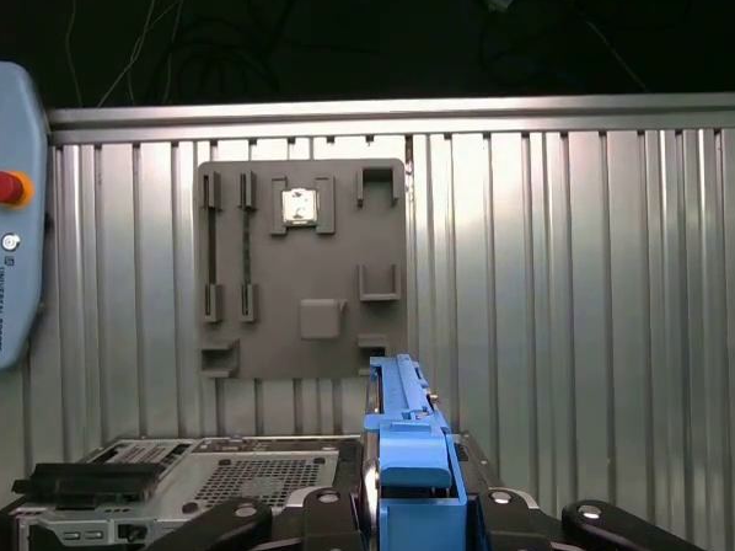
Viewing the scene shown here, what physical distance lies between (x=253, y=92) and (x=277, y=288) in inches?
39.85

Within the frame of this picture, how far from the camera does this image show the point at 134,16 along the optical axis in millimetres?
1334

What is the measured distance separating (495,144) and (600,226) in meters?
0.137

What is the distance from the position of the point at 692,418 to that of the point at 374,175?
0.411 m

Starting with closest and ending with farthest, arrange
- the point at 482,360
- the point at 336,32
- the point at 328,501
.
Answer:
the point at 328,501, the point at 482,360, the point at 336,32

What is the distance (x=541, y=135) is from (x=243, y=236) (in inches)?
12.57

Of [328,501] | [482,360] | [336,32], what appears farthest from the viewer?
[336,32]

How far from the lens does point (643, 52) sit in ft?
4.384

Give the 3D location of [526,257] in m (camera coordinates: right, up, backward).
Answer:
(0.163, 0.018, -0.497)

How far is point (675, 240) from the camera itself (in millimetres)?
498

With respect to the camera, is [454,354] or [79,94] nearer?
[454,354]

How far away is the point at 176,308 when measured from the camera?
0.496 metres

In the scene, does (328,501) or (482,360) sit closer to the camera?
(328,501)

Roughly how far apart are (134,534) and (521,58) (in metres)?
1.403

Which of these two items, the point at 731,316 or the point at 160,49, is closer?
the point at 731,316

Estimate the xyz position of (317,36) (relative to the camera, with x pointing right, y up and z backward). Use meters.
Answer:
(-0.136, 0.656, -1.328)

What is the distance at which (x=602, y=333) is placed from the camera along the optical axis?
0.496 meters

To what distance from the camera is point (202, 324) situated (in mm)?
477

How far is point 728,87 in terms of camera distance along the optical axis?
52.70 inches

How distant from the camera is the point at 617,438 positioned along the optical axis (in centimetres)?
49.5

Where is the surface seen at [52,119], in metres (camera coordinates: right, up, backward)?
(-0.323, 0.159, -0.494)

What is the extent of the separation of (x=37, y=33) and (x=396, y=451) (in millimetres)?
1688

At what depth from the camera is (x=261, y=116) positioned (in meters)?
0.496
